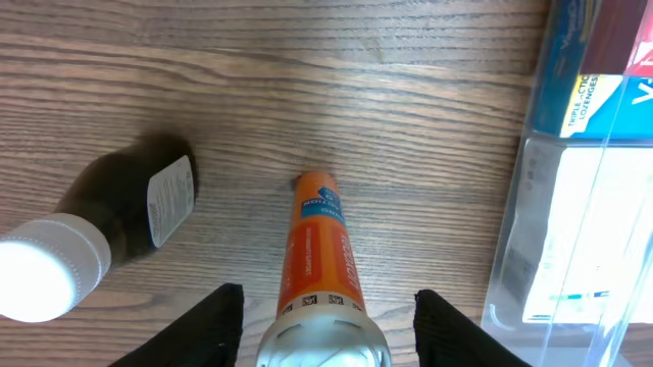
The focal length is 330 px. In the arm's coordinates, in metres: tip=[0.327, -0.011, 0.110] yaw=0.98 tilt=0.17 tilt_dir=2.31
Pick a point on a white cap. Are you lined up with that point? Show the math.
White cap: at (55, 251)
Where the gripper would land: (324, 301)
Offset right in the picture: about -0.082 m
Offset up in the picture: about 0.010 m
Picture right, in the arm's axes = (cos(yaw), sin(yaw)) = (cos(0.98), sin(0.98)) = (0.557, 0.830)
Picture up, in the arm's axes = (-sin(yaw), cos(yaw)) = (-0.830, 0.557)
Move = offset right * picture right + offset up * picture up = -0.082 * (0.557, 0.830) + 0.010 * (-0.830, 0.557) = (-0.054, -0.062) m
New position = tip + move = (0.327, -0.011) + (-0.054, -0.062) = (0.273, -0.073) m
Length of the move = sqrt((-0.054)^2 + (-0.062)^2) = 0.082 m
Lined up (within 0.02 m)? 0.082 >= 0.02, so no
